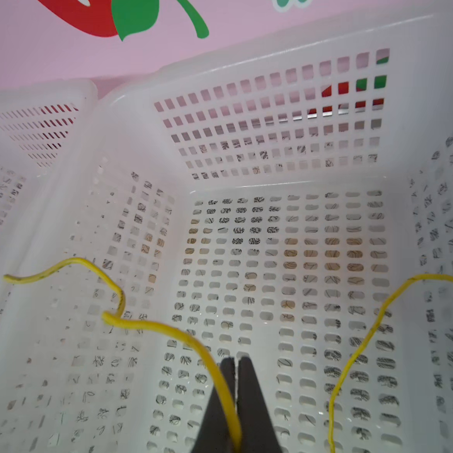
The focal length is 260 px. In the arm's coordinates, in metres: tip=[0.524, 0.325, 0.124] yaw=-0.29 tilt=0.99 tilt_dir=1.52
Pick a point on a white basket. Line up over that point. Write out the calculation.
White basket: at (258, 213)
Going straight down, the gripper lands at: (285, 370)
Offset right in the image ≈ -0.012 m
Offset up in the image ≈ 0.117 m
Image right, in the arm's axes = (cos(yaw), sin(yaw)) = (cos(-0.29), sin(-0.29)) = (0.958, -0.286)
Image up, in the arm's axes = (-sin(yaw), cos(yaw)) = (0.286, 0.958)
Move = offset right · image right + offset up · image up = -0.012 · (0.958, -0.286) + 0.117 · (0.286, 0.958) = (0.022, 0.116) m
New position = tip + move = (0.524, 0.325) + (0.022, 0.116) = (0.546, 0.441) m
Length of the move = √(0.022² + 0.116²) = 0.118 m
Lined up already (within 0.02 m)? 0.118 ≥ 0.02, so no
